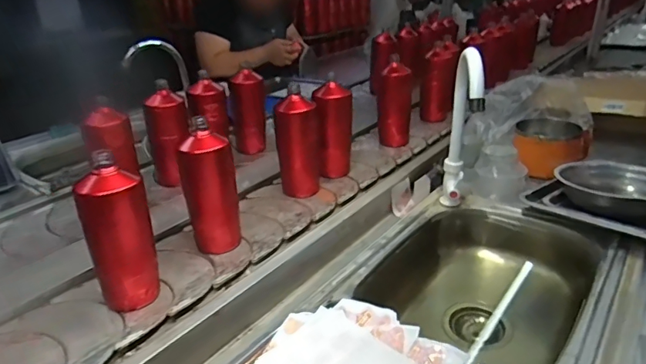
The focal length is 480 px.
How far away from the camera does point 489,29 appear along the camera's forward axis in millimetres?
1602

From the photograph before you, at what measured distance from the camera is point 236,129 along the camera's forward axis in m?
1.171

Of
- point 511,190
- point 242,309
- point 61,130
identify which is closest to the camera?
point 242,309

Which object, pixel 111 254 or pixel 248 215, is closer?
pixel 111 254

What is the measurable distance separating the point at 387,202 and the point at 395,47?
78.0 cm

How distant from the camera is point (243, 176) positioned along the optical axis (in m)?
1.017

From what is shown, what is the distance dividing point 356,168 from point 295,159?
20.1cm

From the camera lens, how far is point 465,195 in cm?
101.6

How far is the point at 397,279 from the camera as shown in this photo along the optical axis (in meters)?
1.045

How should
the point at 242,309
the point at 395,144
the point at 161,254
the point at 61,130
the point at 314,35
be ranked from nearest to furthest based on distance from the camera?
the point at 242,309
the point at 161,254
the point at 395,144
the point at 61,130
the point at 314,35

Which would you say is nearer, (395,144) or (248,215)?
(248,215)

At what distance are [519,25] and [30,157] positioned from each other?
1714 mm

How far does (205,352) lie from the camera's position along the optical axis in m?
0.639

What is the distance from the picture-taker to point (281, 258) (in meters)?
0.769

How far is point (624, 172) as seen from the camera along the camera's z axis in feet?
3.043

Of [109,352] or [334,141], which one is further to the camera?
[334,141]

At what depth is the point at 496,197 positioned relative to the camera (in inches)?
38.97

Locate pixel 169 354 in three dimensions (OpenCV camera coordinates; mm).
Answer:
(-192, 216, 602)

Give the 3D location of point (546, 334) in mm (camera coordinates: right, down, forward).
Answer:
(359, 245, 772)

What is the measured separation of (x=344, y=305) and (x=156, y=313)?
10.02 inches

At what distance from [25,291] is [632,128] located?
134.3 cm

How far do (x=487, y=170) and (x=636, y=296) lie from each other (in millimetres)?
369

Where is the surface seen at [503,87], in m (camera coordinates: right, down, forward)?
(0.438, -0.229, 1.160)
